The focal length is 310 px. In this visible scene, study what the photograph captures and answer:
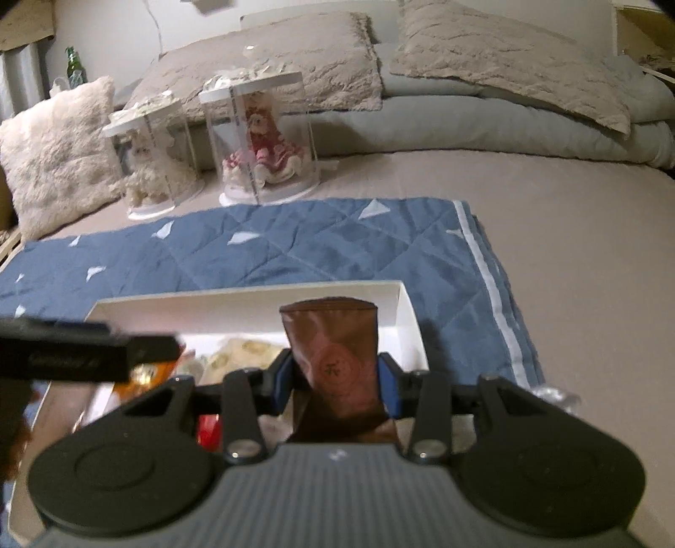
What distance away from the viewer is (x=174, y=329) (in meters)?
0.296

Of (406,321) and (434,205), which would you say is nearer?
(406,321)

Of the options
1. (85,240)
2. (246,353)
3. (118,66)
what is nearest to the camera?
(246,353)

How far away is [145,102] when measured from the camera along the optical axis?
1.523ft

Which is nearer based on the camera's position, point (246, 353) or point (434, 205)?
point (246, 353)

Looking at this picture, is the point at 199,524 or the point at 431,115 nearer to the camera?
the point at 199,524

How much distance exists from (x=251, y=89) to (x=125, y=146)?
34.2cm

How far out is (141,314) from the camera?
0.939 feet

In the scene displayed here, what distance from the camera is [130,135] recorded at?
0.495m

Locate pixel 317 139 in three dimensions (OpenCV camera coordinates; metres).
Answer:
(-0.043, -0.338, 0.661)

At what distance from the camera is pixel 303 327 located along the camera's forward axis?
0.418 ft

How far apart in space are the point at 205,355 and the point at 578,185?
0.753m

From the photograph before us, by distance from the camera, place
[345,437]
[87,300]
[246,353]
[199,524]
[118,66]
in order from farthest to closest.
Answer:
[118,66] > [87,300] > [246,353] > [345,437] > [199,524]

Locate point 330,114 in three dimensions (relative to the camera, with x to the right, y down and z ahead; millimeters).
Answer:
(-15, -394, 638)

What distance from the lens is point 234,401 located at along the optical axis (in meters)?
0.076

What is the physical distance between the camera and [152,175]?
53.7cm

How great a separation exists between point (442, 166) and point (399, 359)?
1.609ft

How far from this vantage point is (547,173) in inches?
21.97

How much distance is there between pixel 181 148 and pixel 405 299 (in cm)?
59.0

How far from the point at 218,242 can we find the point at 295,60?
1.697ft

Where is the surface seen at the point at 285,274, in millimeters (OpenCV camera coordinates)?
(-56, -14, 342)

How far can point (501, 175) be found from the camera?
0.549 meters

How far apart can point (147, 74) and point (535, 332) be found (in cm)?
113.2
